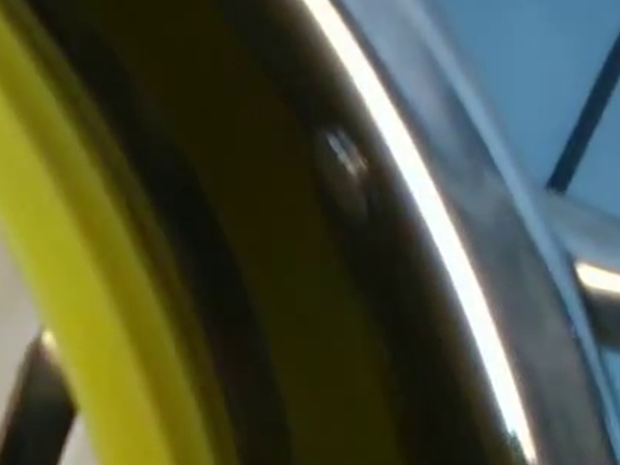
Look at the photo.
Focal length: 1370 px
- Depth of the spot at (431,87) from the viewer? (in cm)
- 9.3 cm or so.
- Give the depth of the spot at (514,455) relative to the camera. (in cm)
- It's about 9.5 cm away.
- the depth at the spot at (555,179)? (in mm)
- I'd say 165 mm.
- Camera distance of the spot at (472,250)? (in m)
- Looks like 0.094 m.
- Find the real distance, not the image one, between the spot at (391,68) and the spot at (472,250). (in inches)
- The distance is about 0.5 in.
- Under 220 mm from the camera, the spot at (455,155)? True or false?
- true
